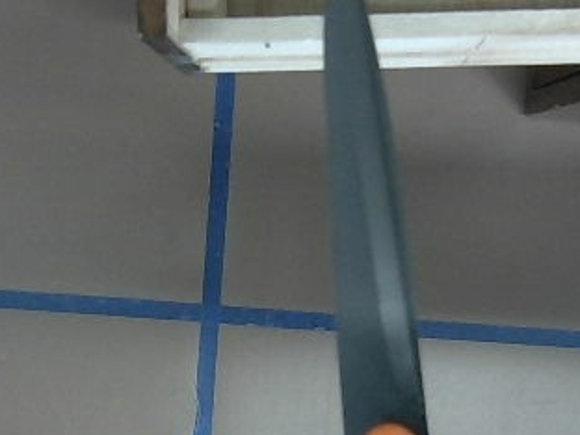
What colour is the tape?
Blue.

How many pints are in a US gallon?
8 pints.

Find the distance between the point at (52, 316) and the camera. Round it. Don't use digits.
forty-six centimetres

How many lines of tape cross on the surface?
Two lines of tape cross on the surface.

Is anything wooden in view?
Yes, at the top.

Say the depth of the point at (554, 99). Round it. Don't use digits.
forty-two centimetres

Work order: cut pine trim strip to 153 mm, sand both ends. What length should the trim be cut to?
The trim should be cut to 153 mm.

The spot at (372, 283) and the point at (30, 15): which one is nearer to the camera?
the spot at (372, 283)

